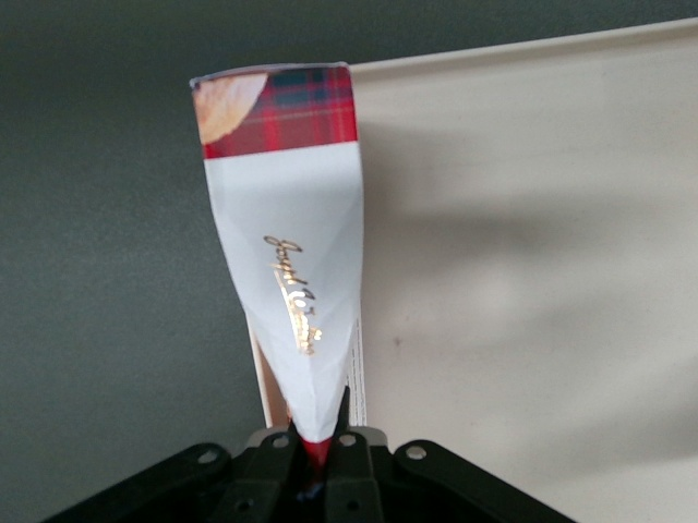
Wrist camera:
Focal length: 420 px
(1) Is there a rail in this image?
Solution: No.
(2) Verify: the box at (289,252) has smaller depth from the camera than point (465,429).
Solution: Yes.
